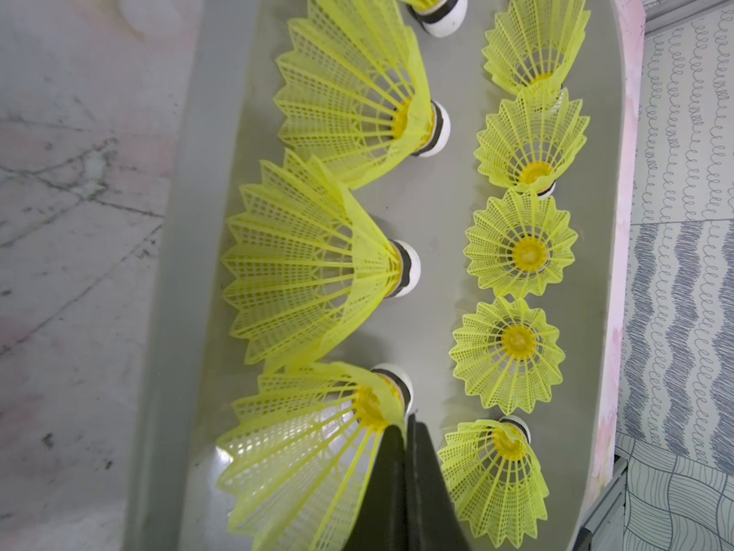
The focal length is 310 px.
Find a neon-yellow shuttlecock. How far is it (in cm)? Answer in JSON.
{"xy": [537, 37], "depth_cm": 20.5}
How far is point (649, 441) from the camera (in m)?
0.52
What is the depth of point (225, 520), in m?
0.11
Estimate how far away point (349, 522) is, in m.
0.11
